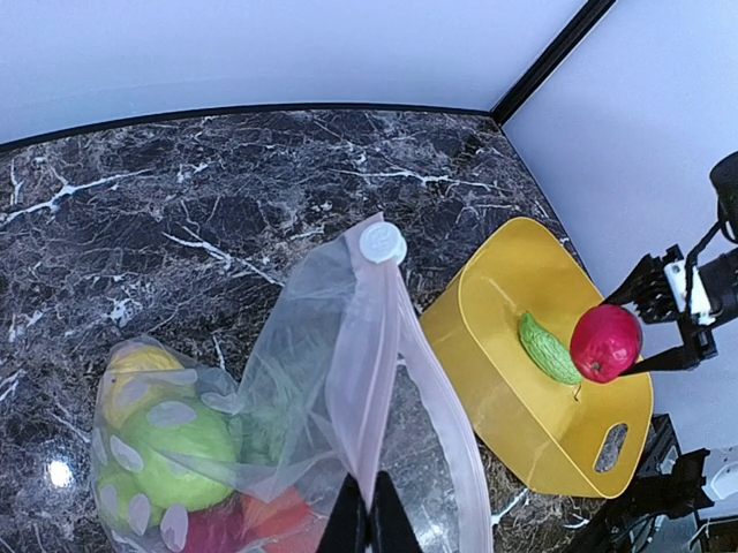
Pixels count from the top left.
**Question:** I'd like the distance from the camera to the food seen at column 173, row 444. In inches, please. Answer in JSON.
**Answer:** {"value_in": 8.4}

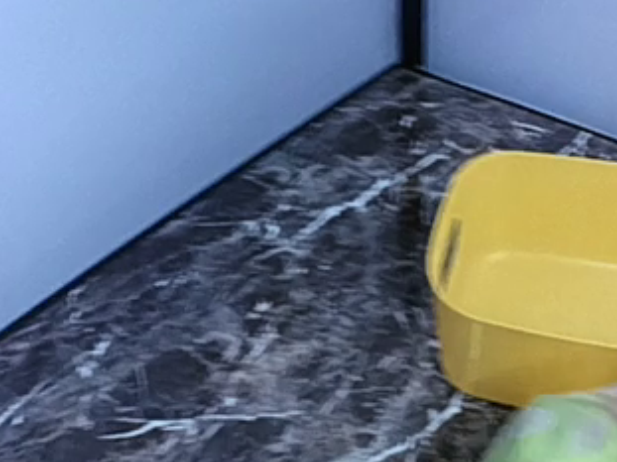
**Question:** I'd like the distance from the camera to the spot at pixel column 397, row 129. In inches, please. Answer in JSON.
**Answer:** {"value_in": 32.9}

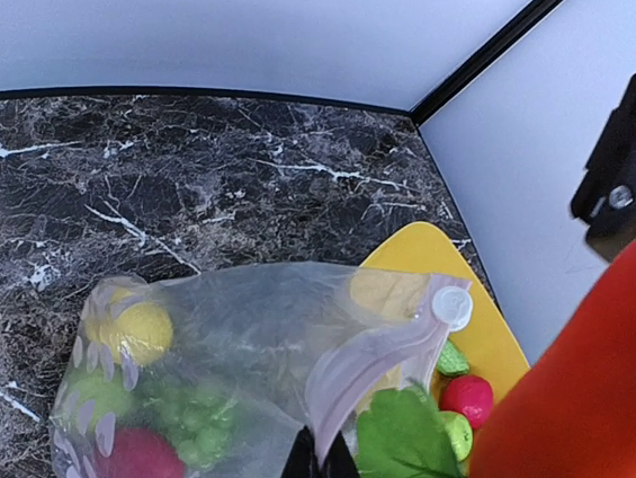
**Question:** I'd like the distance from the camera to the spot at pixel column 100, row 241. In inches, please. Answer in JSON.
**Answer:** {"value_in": 14.4}

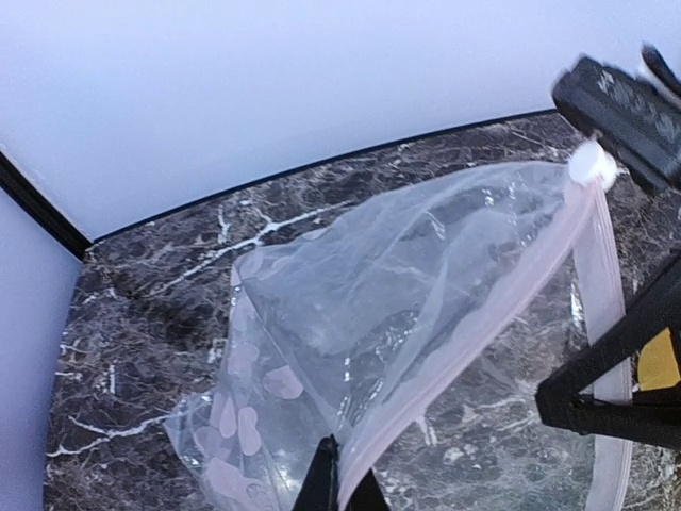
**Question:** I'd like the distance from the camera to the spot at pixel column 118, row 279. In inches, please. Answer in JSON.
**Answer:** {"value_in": 18.2}

